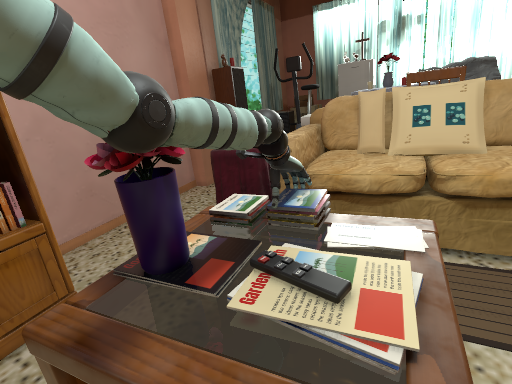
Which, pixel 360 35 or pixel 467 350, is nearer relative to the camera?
pixel 467 350

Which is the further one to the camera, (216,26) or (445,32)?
(445,32)

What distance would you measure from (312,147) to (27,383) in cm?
173.0

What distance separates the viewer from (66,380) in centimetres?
50.5

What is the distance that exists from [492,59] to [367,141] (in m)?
2.990

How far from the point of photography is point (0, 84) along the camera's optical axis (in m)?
0.251

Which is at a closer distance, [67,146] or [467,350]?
[467,350]

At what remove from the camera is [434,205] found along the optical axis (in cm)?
136.0

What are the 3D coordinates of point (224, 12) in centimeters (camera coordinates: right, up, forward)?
(-34.9, 199.2, 316.8)

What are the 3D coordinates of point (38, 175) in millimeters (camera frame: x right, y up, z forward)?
(-1333, 101, 1750)

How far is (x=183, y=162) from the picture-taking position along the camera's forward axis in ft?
9.631

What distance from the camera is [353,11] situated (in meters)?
4.222

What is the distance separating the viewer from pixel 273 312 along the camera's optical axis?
0.431m

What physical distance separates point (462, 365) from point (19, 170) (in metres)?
1.485

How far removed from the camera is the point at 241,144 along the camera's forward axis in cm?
50.9

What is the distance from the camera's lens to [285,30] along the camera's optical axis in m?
4.741

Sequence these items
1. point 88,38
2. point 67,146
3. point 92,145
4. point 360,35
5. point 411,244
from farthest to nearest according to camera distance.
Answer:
point 360,35
point 92,145
point 67,146
point 411,244
point 88,38

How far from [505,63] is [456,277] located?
3977mm

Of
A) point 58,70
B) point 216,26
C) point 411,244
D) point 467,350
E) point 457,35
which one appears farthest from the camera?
point 457,35

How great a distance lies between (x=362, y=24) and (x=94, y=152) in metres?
4.118

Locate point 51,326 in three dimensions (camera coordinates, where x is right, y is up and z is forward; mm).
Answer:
(-350, -230, 488)

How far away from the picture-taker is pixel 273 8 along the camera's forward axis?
14.159 feet

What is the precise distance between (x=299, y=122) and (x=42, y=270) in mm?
2961
